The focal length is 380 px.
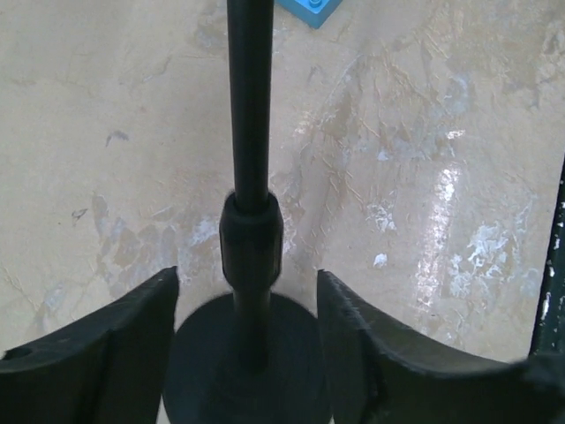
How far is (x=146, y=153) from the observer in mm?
304

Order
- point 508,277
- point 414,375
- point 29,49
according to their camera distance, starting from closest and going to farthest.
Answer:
point 414,375 → point 508,277 → point 29,49

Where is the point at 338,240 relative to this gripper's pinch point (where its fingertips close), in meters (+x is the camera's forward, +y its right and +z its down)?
(0.133, 0.055, -0.004)

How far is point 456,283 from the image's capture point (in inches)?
10.56

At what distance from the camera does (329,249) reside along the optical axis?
280 mm

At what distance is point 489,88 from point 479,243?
0.12 metres

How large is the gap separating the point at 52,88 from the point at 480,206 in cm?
36.1

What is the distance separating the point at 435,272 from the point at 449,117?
4.53 inches

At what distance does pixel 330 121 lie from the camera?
0.29 metres

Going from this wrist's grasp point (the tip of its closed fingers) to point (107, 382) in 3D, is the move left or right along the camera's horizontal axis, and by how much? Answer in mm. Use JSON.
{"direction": "left", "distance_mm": 23}

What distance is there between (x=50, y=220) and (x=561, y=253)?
15.10 inches

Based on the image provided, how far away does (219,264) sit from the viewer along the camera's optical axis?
0.28 m

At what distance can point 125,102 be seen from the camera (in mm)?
313

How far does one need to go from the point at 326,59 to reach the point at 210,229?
0.531 ft

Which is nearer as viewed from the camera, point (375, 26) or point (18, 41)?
point (375, 26)

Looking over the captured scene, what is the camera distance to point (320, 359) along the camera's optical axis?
0.26 meters

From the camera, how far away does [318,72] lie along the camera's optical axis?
30.2 centimetres

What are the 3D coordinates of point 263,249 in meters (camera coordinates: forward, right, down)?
(0.133, -0.007, 0.013)

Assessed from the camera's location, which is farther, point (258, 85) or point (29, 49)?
point (29, 49)

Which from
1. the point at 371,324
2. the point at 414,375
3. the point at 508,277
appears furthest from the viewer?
the point at 508,277

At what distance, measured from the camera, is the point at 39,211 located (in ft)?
1.00

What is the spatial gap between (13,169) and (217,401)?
0.26m

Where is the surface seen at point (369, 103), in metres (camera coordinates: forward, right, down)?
(0.294, 0.066, -0.083)

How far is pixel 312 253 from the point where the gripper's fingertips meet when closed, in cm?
13.7

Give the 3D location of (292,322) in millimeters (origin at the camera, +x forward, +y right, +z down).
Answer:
(266, 7, 78)

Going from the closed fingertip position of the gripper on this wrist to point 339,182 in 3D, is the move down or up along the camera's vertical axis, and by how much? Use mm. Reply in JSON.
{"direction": "up", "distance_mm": 48}

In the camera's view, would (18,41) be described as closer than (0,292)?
No
